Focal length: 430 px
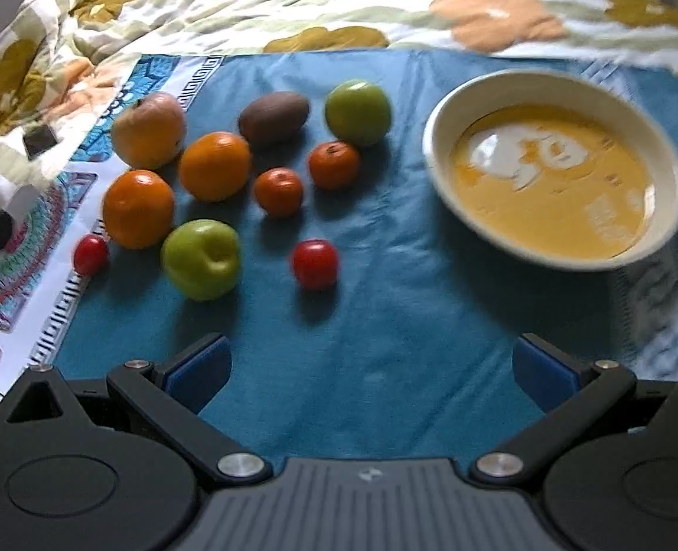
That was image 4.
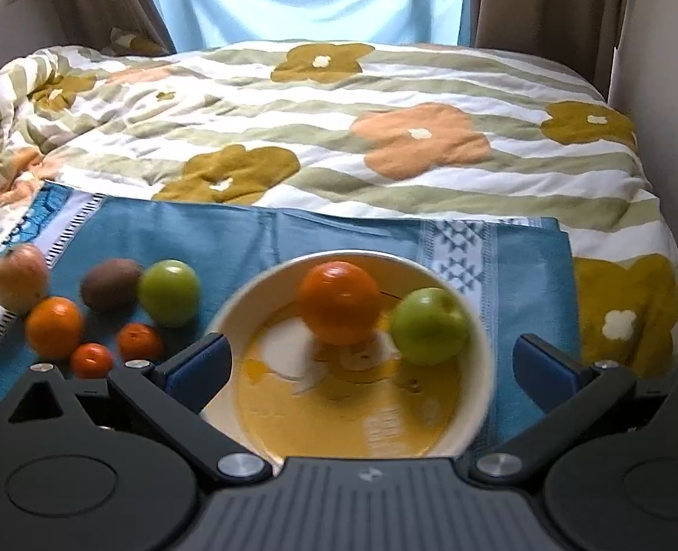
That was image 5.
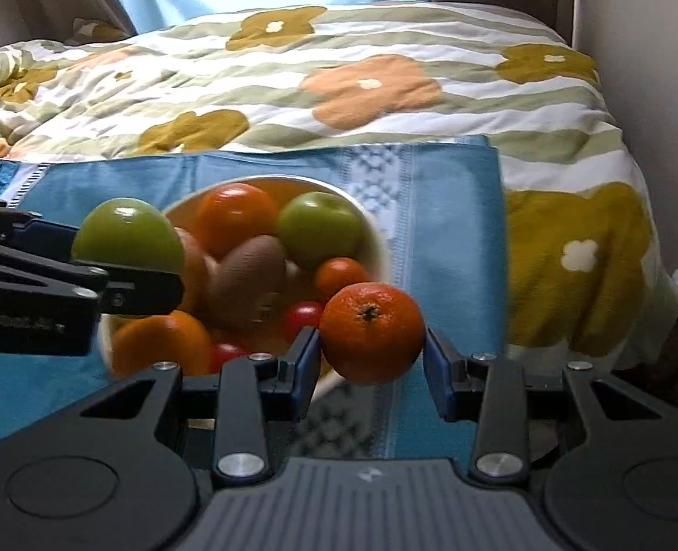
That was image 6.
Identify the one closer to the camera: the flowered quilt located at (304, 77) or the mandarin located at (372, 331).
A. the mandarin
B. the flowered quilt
A

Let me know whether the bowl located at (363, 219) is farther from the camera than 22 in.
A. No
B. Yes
A

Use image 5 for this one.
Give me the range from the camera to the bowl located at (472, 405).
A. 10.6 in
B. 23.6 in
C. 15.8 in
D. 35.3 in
A

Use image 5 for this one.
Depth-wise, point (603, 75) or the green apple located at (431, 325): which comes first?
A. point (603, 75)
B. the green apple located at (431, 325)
B

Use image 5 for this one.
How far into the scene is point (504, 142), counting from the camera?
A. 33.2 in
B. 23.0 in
A

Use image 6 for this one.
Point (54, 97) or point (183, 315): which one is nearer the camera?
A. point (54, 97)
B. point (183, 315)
B

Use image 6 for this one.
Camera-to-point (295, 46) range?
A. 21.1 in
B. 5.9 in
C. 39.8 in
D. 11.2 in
C

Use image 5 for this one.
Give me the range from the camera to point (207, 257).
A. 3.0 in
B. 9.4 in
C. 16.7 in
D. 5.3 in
C

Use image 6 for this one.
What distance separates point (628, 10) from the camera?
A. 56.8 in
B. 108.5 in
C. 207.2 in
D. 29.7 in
D

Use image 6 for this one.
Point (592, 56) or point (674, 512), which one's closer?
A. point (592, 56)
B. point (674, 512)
B

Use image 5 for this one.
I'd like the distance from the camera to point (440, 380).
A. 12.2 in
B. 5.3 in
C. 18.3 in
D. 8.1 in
A

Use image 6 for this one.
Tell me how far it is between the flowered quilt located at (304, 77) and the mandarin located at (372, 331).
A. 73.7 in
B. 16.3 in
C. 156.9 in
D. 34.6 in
D

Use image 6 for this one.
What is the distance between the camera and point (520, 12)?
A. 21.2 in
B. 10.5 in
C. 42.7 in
C

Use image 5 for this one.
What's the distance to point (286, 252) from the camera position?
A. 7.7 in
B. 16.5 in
B

